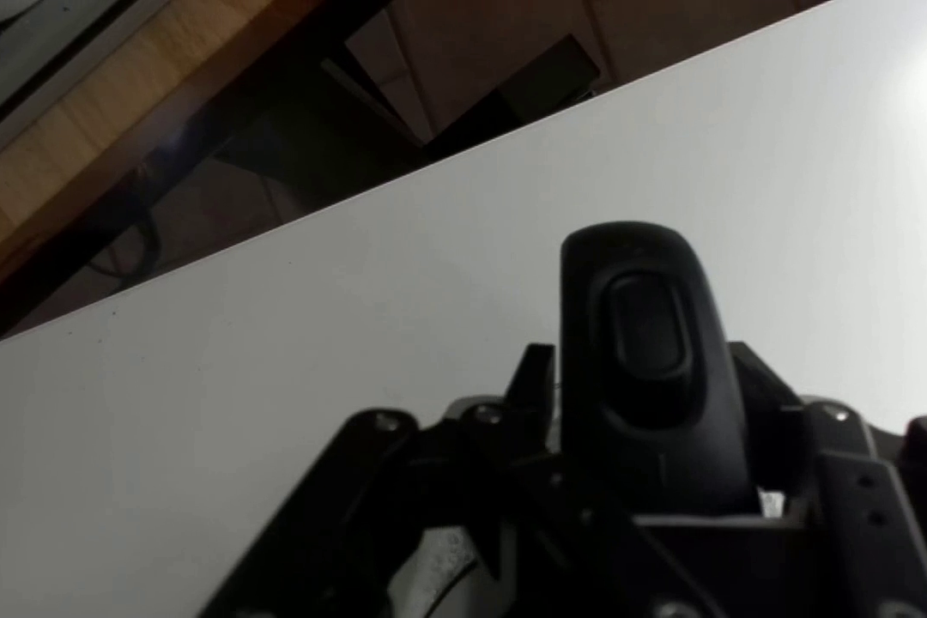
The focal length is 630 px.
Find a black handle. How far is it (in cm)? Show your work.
Pixel: (653, 430)
Edges: (561, 387), (730, 360)
Size in pixels = sqrt((730 - 561)^2 + (387 - 360)^2) = 171 px
True size ≈ 3.9 cm
Depth = focal length * true size / size in pixels = 630 * 3.9 / 171 = 14.4 cm
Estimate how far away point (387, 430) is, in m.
0.12
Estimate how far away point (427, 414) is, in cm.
33.7
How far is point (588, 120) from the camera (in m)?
0.32
